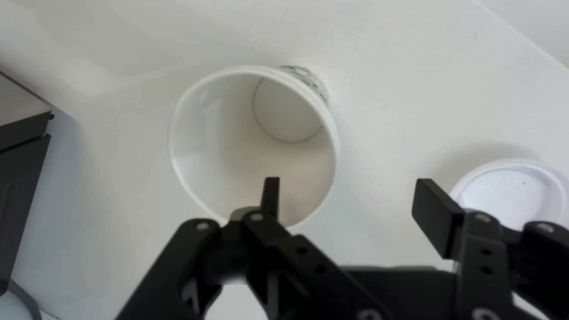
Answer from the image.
The cup located at x=284, y=111 sits 11in from the camera.
From the viewpoint, pixel x=443, y=129 is farther than pixel x=220, y=262 by approximately 6in.
Along the camera's viewing axis, pixel x=522, y=182 is 11in out.
